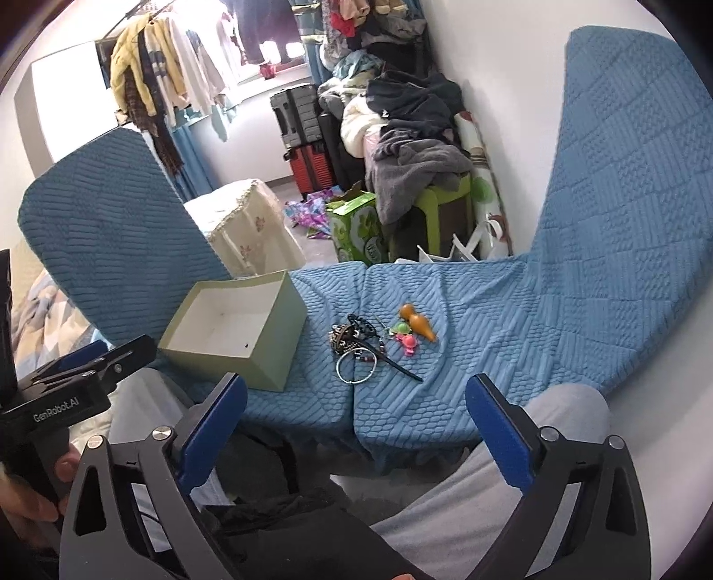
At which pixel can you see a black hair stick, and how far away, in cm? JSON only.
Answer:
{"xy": [395, 365], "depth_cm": 39.8}

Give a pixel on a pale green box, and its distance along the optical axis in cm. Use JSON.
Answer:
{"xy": [236, 326], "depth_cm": 54.4}

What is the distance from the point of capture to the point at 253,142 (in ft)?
6.59

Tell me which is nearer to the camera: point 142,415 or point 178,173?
point 142,415

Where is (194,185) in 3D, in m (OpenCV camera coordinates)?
(-1.463, -1.036, 2.067)

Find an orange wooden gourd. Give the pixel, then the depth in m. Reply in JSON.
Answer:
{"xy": [419, 324], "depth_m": 0.428}

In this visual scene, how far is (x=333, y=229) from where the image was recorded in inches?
39.58

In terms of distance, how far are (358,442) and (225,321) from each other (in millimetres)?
382

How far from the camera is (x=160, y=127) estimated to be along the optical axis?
1084mm

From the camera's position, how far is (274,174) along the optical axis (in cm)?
225.7

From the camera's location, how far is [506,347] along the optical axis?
387mm

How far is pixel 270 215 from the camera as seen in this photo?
935 mm

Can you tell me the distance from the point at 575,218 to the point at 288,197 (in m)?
2.04

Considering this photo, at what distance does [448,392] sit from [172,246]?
0.59 m

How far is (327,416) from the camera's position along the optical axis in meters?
0.37

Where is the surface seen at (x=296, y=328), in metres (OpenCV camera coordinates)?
(-0.101, 0.054, 0.474)

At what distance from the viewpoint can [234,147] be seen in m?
2.02

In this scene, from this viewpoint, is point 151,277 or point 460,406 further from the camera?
point 151,277

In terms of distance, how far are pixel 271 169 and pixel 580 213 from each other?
244.1 cm

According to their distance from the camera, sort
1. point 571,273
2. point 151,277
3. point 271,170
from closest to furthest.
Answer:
point 571,273 < point 151,277 < point 271,170

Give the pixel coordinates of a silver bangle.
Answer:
(355, 371)
